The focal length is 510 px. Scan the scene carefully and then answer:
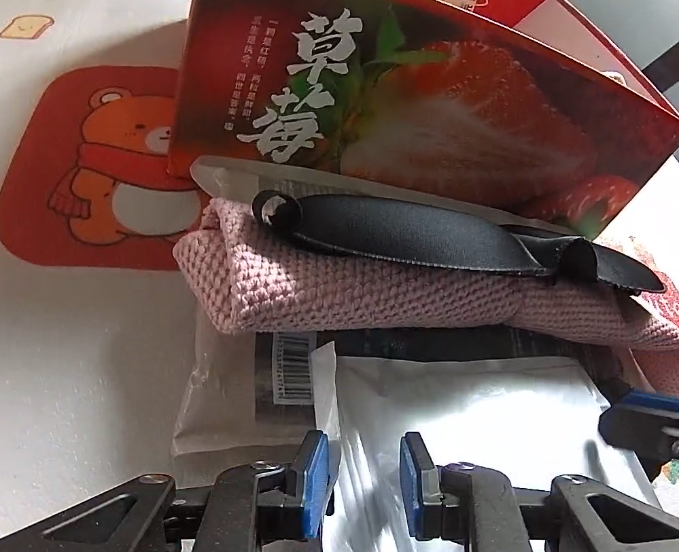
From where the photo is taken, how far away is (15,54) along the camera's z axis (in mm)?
296

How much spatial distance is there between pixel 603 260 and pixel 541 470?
10.9cm

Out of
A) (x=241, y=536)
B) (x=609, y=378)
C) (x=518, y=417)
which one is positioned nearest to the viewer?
(x=241, y=536)

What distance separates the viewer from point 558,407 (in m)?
0.21

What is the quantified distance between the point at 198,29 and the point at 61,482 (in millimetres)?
191

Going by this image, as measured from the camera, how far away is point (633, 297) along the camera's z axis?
25.0 cm

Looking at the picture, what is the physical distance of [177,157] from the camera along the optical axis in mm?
253

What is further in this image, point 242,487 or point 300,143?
point 300,143

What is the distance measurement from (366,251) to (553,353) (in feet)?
0.40

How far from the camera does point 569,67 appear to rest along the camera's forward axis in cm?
23.2

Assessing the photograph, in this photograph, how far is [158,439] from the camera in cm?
18.0

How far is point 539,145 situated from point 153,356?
0.23 m

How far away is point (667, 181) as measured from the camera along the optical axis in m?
0.55

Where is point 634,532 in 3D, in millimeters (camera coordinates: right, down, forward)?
(53, 45, 71)

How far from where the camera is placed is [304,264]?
0.18m

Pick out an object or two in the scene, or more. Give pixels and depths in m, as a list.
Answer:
- silvery plastic pouch (458,408): 0.189 m
- red strawberry box (425,115): 0.252 m
- pink knitted cloth (370,291): 0.185 m

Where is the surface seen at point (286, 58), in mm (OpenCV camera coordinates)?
(-25, -100, 217)

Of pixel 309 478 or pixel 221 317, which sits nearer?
pixel 309 478
